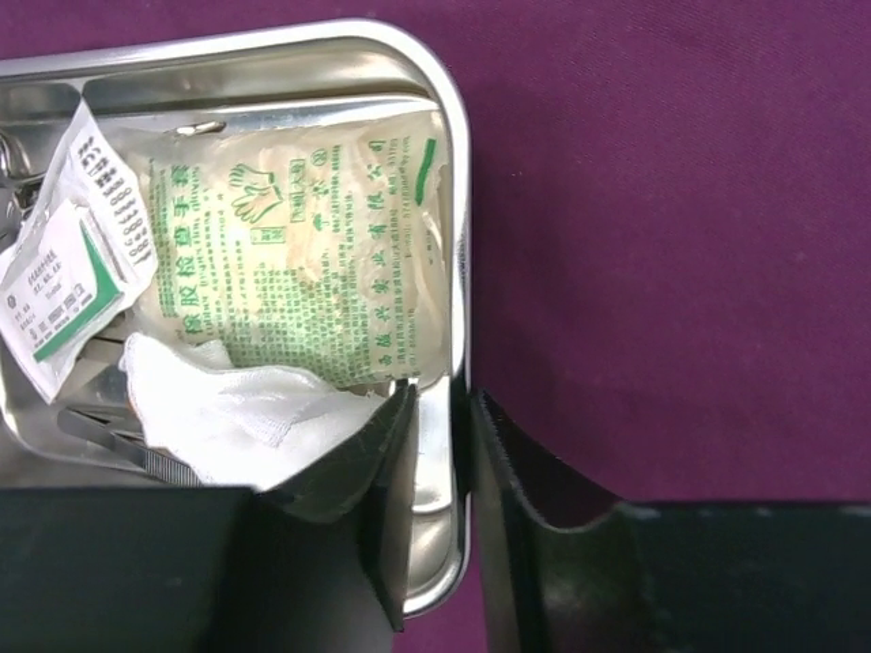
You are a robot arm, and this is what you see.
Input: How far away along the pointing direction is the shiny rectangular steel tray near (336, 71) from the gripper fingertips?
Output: approximately 6.7 centimeters
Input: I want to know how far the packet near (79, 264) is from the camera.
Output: approximately 17.6 centimeters
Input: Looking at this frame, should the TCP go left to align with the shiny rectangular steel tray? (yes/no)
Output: yes
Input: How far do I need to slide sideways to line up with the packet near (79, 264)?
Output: 12.1 centimeters left
